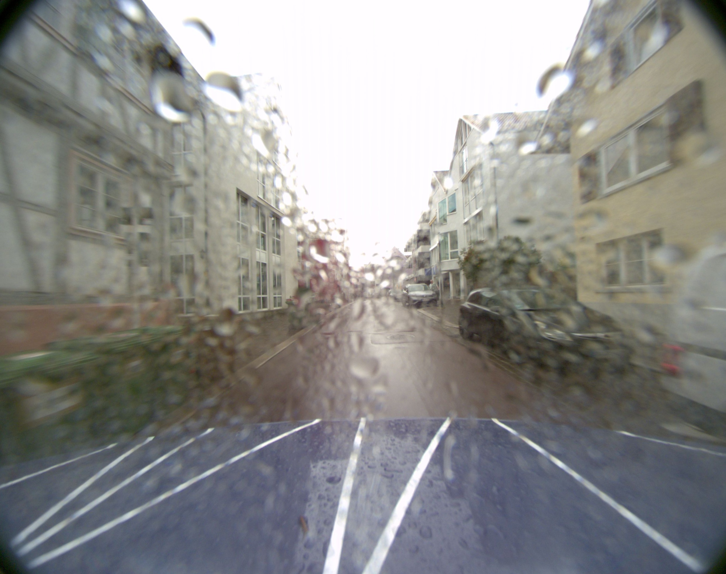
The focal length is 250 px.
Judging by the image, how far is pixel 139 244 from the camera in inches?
180

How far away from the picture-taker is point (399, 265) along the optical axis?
239 feet

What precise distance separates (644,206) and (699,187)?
3.45 ft

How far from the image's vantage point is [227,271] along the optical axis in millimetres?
10987

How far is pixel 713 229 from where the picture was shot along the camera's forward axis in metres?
5.10

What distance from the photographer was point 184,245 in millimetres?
11111

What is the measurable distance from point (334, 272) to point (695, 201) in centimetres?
3106

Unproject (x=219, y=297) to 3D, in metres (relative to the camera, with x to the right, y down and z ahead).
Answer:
(-5.96, 0.33, 10.50)

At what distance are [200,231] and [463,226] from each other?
1944 cm

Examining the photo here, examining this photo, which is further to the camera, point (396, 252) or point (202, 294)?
point (396, 252)

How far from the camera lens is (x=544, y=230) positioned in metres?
17.2

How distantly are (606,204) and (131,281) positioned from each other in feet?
39.9

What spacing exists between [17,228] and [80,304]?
1.34m

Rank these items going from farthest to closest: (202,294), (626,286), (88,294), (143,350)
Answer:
(202,294), (626,286), (88,294), (143,350)

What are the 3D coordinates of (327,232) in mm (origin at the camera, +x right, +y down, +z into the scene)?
(-5175, -7977, 35751)

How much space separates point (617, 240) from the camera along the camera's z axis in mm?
7091

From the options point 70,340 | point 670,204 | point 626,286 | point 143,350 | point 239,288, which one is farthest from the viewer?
point 239,288

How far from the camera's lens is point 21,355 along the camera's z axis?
11.4 feet

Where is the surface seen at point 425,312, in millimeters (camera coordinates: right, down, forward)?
(3332, 1210, 13889)

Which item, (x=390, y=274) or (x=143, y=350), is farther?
(x=390, y=274)

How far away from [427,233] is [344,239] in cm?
1328

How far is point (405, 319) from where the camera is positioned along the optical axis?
11335 mm

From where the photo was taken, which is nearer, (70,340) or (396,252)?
(70,340)
